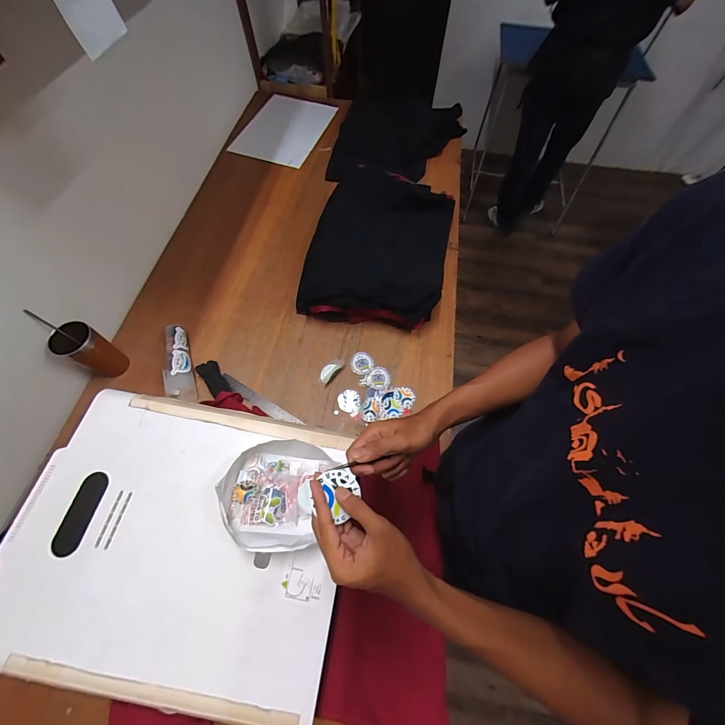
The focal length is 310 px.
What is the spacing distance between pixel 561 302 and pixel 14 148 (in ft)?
7.291

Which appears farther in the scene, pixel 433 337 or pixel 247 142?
pixel 247 142

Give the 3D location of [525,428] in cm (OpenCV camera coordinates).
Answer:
(19.1, 7.8, 36.8)

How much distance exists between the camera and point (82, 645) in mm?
432

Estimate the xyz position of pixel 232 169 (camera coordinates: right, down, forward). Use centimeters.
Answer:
(-45.1, -67.1, 108.8)

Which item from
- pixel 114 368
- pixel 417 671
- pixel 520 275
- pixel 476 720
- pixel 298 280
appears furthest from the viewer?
pixel 520 275

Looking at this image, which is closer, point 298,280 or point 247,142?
point 298,280

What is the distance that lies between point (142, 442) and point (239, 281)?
51.8 cm

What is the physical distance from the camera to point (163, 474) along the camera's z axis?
0.532 meters

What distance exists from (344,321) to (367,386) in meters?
0.197

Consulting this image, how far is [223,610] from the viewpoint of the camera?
1.508 ft

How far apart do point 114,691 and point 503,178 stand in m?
2.710

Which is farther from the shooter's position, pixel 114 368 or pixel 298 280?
pixel 298 280

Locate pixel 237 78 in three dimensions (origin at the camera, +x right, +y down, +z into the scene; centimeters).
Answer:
(-48.8, -111.1, 122.4)

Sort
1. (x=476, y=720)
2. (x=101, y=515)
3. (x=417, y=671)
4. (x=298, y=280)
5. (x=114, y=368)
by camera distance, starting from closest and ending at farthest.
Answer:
(x=101, y=515)
(x=417, y=671)
(x=114, y=368)
(x=298, y=280)
(x=476, y=720)

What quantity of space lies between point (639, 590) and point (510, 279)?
6.567ft

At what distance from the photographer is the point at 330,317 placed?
84.5cm

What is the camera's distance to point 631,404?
244 millimetres

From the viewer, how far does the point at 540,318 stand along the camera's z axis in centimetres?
176.5

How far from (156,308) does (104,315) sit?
1.473 feet

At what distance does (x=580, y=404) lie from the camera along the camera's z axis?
0.994ft

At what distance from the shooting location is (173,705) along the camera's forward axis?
0.417 metres

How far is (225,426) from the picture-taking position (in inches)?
22.35
